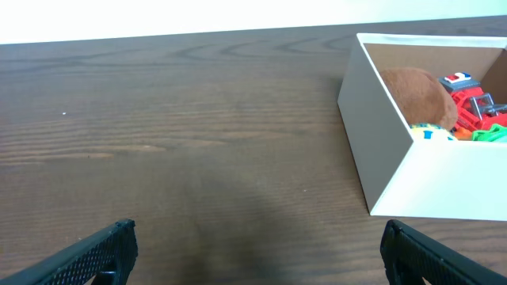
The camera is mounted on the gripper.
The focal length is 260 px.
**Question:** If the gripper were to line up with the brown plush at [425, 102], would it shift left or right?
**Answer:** right

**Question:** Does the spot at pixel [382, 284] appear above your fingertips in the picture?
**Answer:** no

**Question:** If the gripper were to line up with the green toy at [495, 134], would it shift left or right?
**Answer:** right

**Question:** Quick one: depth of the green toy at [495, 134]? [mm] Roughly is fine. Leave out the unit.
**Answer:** 219

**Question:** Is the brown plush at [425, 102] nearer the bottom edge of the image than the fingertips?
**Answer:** no

